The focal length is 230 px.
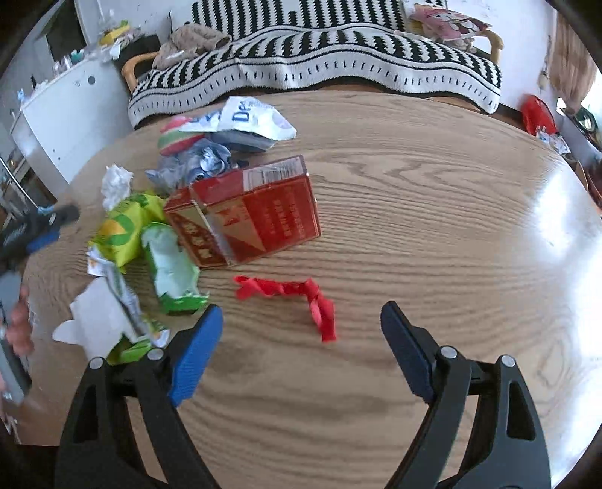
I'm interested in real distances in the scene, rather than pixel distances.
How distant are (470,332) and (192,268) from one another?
0.666 feet

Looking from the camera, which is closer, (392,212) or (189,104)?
(392,212)

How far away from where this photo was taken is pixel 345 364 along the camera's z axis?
0.394 feet

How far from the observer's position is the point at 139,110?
2.390ft

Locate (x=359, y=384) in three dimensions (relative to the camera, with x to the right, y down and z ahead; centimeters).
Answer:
(3.3, 7.9, 11.2)

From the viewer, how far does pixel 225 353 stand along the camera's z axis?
0.429 ft

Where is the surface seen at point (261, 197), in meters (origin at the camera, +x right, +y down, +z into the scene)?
(-0.024, -0.029, 0.130)

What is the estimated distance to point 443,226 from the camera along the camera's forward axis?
0.159 m

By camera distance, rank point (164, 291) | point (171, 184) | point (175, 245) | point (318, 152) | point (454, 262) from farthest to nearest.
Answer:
point (318, 152) > point (171, 184) > point (175, 245) > point (454, 262) > point (164, 291)

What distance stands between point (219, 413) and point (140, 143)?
44.9cm

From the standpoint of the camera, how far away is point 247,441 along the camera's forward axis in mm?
99

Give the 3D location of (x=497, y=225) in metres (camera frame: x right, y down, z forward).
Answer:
(0.176, -0.019, 0.152)

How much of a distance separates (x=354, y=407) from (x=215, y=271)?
132 millimetres

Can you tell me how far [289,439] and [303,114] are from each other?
0.335 metres

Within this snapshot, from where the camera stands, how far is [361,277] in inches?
5.80

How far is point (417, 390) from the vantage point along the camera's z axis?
6.2 centimetres

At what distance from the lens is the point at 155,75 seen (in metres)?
0.678

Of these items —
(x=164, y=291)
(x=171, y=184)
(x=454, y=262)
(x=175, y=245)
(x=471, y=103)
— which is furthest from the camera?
(x=471, y=103)

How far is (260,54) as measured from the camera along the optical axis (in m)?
0.593

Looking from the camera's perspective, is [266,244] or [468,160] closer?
[266,244]

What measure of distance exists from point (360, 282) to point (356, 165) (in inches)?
4.58

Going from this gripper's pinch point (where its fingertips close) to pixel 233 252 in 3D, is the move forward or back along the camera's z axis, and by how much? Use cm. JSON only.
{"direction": "forward", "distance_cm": 2.4}

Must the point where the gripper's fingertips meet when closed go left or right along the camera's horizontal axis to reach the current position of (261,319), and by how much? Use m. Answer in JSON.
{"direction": "left", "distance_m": 0.027}

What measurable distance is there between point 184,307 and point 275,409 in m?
0.085

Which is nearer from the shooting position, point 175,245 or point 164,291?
point 164,291

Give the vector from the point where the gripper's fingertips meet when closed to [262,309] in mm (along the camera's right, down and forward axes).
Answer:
(-27, 4, 15)

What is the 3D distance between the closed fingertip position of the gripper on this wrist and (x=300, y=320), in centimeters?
1.3
